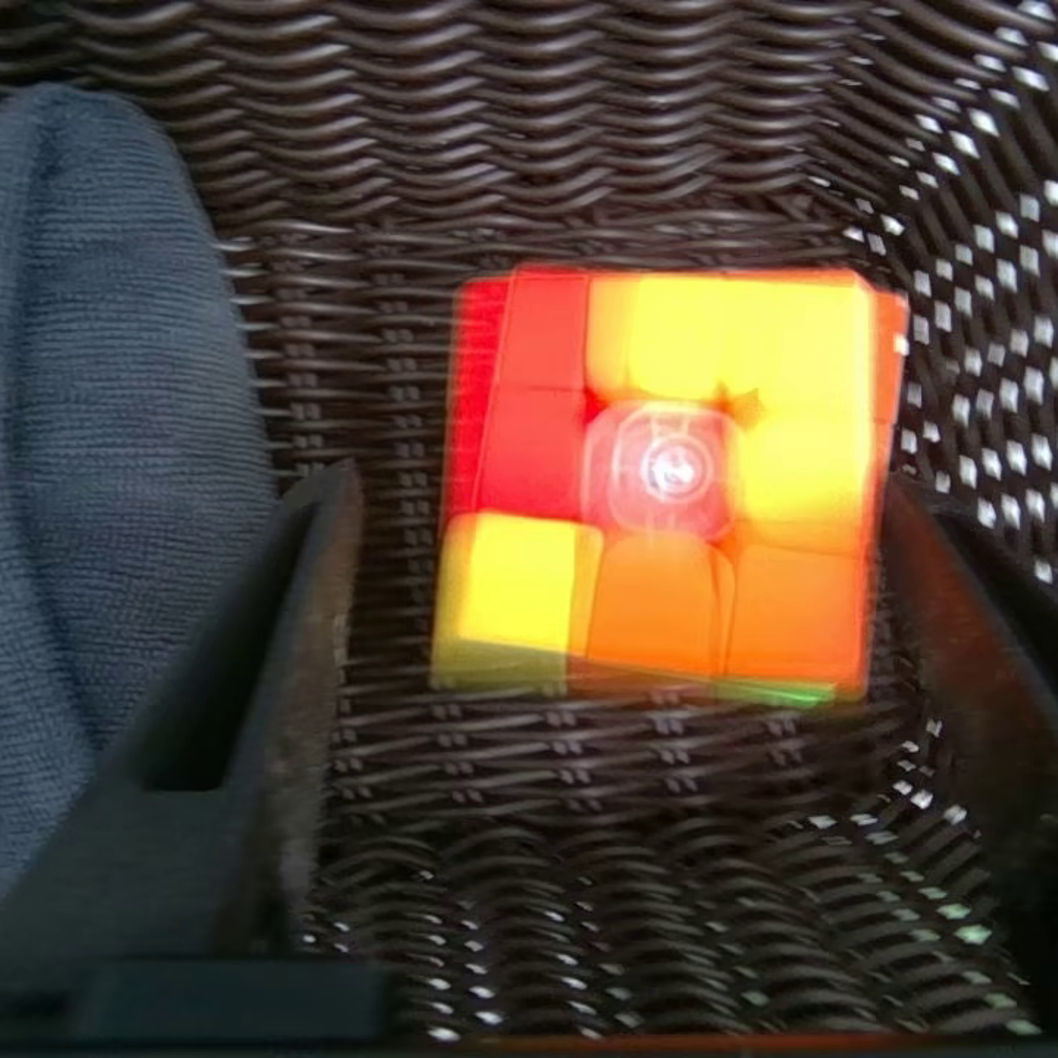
Would tapping the grey cloth seen at <80, 472> from the left move it closer to the middle of the image? Answer in JSON.

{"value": "yes"}

Where should a robot be, left or right of the grey cloth seen at <80, 472>, to push it away from the side edge of the picture it's nearest? Answer in JSON.

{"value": "left"}

